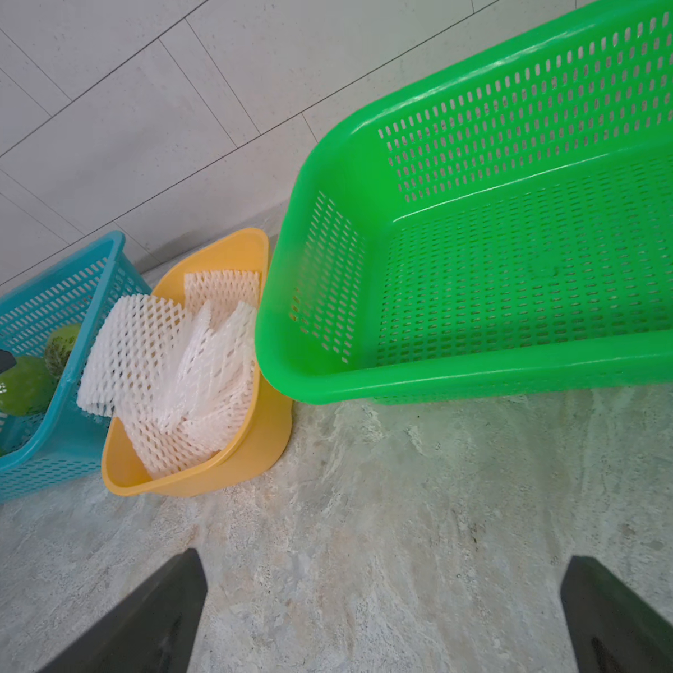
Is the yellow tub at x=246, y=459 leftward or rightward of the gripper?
From what I can see, left.
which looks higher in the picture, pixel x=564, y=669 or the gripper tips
In the picture, the gripper tips appear higher than pixel x=564, y=669.
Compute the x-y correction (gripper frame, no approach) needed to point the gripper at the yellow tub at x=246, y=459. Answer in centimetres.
To line the gripper up with the yellow tub at x=246, y=459 in its own frame, it should move 10.6 cm to the left and 10.8 cm down.
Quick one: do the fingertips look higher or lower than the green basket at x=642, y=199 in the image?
The fingertips are lower in the image.
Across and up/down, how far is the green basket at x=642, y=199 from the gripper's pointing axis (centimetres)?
Go 19.7 cm to the right and 6.0 cm up.
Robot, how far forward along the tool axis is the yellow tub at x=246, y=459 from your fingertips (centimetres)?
16.5 cm more.
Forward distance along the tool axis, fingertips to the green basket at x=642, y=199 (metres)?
0.246 m along the approach axis.
